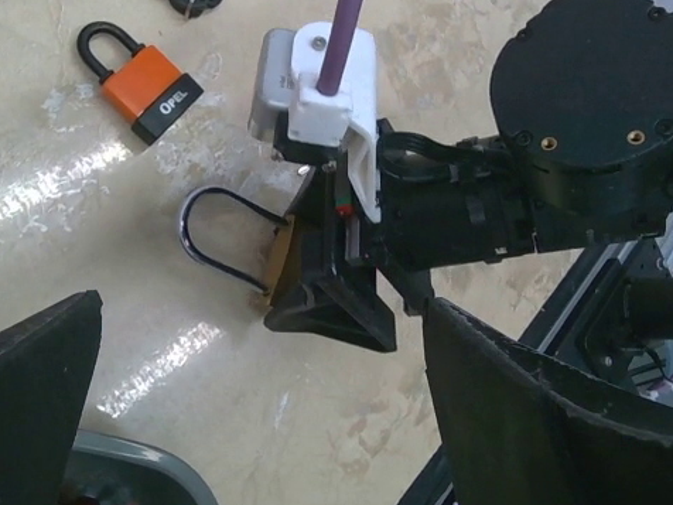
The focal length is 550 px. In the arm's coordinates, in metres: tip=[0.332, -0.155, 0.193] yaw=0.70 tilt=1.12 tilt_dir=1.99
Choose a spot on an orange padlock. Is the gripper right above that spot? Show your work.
Orange padlock: pixel (149, 89)
Going straight down, the gripper lands at: (101, 315)
Offset right in the picture: about 0.011 m
Offset up in the picture: about 0.124 m
Picture right, in the arm's axes = (cos(yaw), sin(yaw)) = (cos(0.70), sin(0.70)) = (0.765, 0.644)
Picture up, in the arm's axes = (-sin(yaw), cos(yaw)) = (-0.644, 0.765)
Move = offset right * picture right + offset up * picture up = 0.011 * (0.765, 0.644) + 0.124 * (-0.644, 0.765) = (-0.071, 0.102) m
Goal = tip + move = (0.332, -0.155) + (-0.071, 0.102) = (0.261, -0.053) m
Length of the move = sqrt((-0.071)^2 + 0.102^2) = 0.124 m
Lined up (within 0.02 m)? 0.124 >= 0.02, so no
